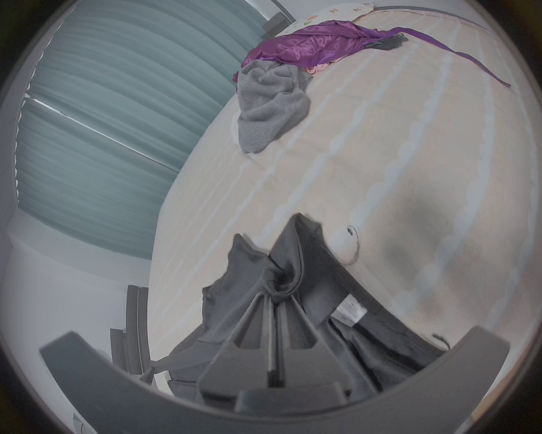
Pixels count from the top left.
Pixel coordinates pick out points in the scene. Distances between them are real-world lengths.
The vector from the point at (173, 138) to the point at (223, 125) has a length of 87.0 centimeters.
Comparing how far the point at (173, 138) and the point at (245, 176) are from the camera, the nearer is the point at (245, 176).
Of the two, the point at (223, 125) and the point at (317, 217), the farther is the point at (223, 125).
The nearer to the camera, of the point at (271, 251) and the point at (164, 257), is the point at (271, 251).
The point at (271, 251) and the point at (164, 257) are 60.2 centimeters apart.
distance from the point at (245, 176) to the point at (317, 217) is roughly 17.6 centimeters
